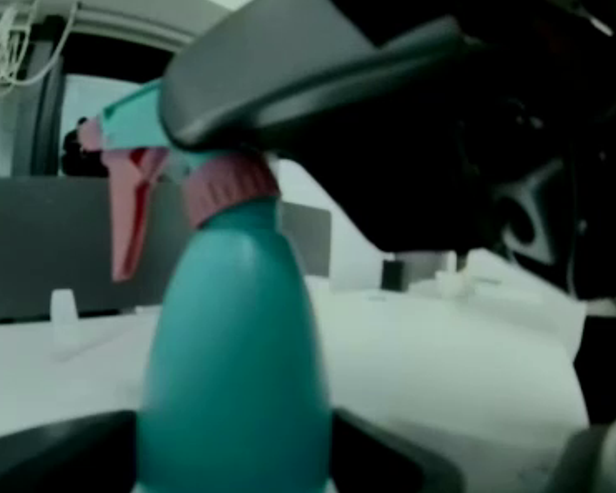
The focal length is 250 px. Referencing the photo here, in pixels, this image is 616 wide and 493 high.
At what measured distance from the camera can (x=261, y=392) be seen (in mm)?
56

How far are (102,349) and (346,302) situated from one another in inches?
22.14

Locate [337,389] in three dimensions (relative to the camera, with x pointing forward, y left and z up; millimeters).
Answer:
(223, -35, -135)

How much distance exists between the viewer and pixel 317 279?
42.4 centimetres

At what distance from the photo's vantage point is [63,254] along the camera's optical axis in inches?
11.05

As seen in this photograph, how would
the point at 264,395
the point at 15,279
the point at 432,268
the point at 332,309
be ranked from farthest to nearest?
the point at 432,268 → the point at 332,309 → the point at 15,279 → the point at 264,395

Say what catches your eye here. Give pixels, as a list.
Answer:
- teal spray bottle [233, 430]

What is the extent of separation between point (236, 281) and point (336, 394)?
7.82 inches

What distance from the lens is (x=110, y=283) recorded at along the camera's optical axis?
33.5 cm

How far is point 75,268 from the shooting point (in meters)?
0.293

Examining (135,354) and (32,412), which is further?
(135,354)

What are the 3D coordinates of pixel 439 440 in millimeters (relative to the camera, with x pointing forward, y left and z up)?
(152, -107, -134)

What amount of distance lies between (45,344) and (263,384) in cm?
35.0

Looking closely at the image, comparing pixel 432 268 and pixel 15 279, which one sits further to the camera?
pixel 432 268

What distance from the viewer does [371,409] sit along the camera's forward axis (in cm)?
19.1

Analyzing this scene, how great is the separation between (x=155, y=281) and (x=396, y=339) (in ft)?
1.403

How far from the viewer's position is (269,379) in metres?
0.058

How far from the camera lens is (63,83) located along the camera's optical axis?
57.5 cm
